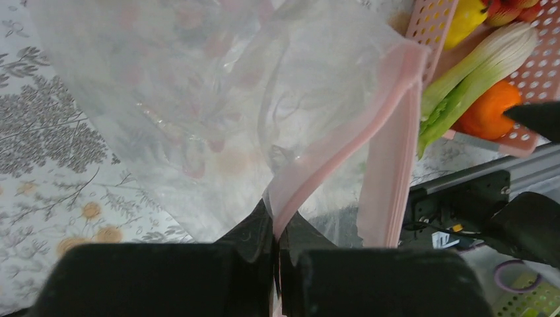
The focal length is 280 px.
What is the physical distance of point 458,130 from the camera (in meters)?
0.419

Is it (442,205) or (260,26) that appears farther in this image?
(442,205)

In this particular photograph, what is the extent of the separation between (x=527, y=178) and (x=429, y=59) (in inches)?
14.93

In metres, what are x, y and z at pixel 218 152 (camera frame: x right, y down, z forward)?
(-0.080, -0.012, 0.359)

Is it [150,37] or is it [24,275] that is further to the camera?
[24,275]

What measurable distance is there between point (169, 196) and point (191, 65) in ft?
0.531

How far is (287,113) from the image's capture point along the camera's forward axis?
0.371 m

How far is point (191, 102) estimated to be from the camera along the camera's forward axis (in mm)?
336

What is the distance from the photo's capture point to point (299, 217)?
106mm

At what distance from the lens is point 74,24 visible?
288mm

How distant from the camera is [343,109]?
380 mm

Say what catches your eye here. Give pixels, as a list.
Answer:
- zipper (344,141)

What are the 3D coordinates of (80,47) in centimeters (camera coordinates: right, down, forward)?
(-21.0, -12.0, 29.4)

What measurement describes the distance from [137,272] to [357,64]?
393 millimetres

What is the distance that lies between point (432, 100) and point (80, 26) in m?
0.372

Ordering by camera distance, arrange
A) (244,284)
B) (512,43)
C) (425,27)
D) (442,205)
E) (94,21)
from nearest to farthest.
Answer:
1. (244,284)
2. (94,21)
3. (425,27)
4. (512,43)
5. (442,205)

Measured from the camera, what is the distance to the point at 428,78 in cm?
31.9

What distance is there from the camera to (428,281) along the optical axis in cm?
3.1
